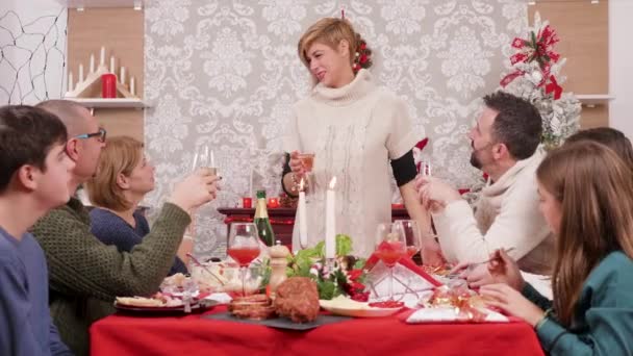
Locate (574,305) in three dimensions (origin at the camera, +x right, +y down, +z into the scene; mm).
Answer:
(562, 278, 1648)

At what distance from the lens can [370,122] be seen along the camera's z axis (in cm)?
327

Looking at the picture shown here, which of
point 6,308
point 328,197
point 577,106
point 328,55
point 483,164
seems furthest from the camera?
point 577,106

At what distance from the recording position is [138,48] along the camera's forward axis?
5.27 metres

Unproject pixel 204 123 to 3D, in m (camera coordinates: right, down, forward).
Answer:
(-0.78, -0.38, 5.27)

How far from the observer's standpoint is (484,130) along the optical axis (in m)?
2.65

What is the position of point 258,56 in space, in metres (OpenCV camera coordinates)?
(-0.40, -0.84, 5.25)

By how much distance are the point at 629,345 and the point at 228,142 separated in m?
3.99

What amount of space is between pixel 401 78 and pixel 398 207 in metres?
1.00

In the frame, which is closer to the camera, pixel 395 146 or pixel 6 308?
pixel 6 308

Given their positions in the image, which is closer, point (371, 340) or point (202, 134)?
point (371, 340)

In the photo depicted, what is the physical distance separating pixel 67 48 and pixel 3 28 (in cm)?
45

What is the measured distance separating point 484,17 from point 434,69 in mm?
492

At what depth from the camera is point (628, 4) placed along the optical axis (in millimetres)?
5160

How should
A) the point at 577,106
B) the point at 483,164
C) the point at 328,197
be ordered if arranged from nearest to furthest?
the point at 328,197 → the point at 483,164 → the point at 577,106

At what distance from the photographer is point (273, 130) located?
523 cm

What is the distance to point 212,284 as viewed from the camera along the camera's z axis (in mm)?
2186

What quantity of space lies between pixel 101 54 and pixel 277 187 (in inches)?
59.9

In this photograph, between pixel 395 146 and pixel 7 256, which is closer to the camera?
pixel 7 256

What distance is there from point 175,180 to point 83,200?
3.90ft

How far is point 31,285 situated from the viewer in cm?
157

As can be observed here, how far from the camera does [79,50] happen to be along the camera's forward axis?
5.27m

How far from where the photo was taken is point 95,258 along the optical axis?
1.78 m
